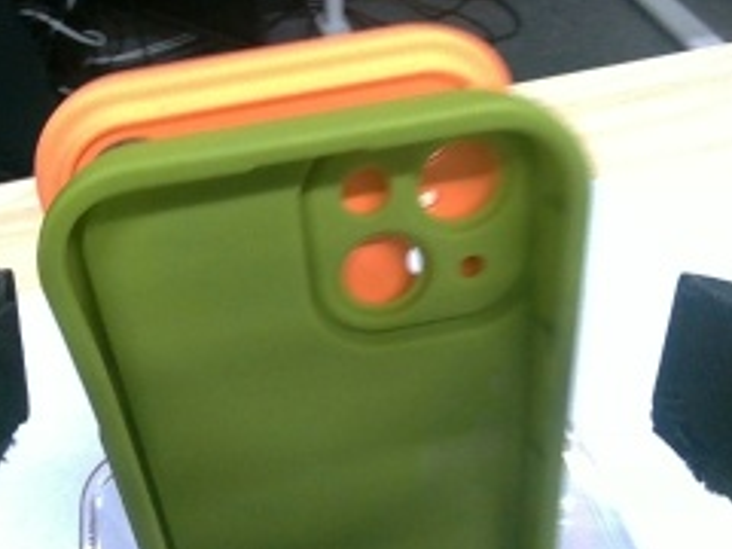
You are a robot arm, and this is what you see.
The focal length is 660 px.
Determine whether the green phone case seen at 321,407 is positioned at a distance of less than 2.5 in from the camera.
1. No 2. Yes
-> 1.
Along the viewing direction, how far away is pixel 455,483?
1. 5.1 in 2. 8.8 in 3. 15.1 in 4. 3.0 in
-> 1.
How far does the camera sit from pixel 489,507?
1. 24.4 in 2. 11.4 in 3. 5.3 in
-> 3.
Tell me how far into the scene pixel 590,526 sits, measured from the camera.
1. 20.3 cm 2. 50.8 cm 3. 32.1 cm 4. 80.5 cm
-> 1.
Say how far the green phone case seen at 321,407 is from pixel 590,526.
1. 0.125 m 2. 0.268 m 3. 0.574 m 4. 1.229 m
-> 1.
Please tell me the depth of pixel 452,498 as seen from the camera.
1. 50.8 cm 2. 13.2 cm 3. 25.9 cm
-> 2.
